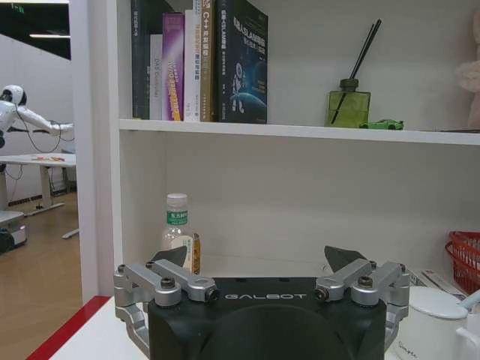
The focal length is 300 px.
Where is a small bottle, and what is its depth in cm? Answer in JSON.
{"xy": [349, 104], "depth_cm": 66.9}
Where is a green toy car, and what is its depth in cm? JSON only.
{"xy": [387, 124], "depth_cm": 56.1}
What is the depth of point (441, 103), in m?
0.681
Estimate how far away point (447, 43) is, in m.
0.659
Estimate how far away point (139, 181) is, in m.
0.621
